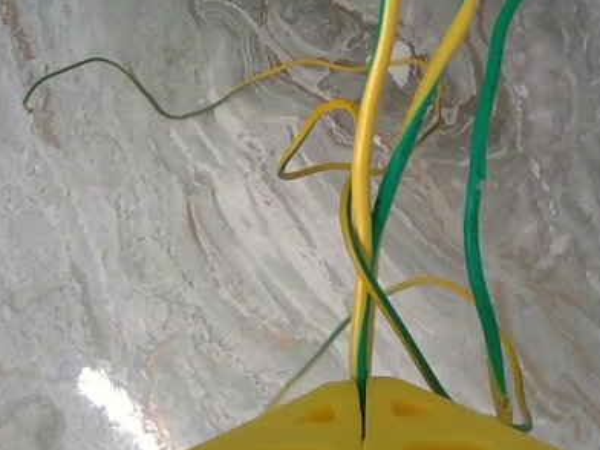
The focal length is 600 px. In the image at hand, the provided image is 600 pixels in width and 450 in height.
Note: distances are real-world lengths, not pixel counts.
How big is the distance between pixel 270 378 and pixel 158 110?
0.434 ft

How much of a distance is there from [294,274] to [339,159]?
51 mm

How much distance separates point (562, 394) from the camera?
210 millimetres

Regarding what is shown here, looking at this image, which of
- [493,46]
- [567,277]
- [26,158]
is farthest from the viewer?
[26,158]

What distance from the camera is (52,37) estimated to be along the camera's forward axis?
1.012ft

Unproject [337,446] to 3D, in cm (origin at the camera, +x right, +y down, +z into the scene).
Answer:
(0.5, 2.6, 7.2)

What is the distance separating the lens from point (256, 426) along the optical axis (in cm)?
7.9

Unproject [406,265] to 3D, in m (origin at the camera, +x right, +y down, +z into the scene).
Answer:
(0.042, 0.016, 0.235)

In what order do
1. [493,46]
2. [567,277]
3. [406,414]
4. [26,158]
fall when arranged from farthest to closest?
[26,158]
[493,46]
[567,277]
[406,414]

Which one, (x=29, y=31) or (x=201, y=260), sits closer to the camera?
(x=201, y=260)

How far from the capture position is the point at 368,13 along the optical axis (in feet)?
0.865

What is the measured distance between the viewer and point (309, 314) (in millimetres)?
242

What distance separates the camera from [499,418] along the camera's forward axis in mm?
207

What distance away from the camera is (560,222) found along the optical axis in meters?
0.222

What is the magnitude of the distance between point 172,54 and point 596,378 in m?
0.230

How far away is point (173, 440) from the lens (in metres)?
0.246

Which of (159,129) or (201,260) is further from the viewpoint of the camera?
(159,129)

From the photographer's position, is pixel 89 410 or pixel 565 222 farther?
pixel 89 410

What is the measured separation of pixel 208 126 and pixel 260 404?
0.122 meters

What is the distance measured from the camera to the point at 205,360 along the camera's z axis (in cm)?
24.9

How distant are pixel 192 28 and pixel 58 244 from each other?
0.117 meters

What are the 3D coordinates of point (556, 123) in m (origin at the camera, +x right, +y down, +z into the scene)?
(0.103, -0.041, 0.230)

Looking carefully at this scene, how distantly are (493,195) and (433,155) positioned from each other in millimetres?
29
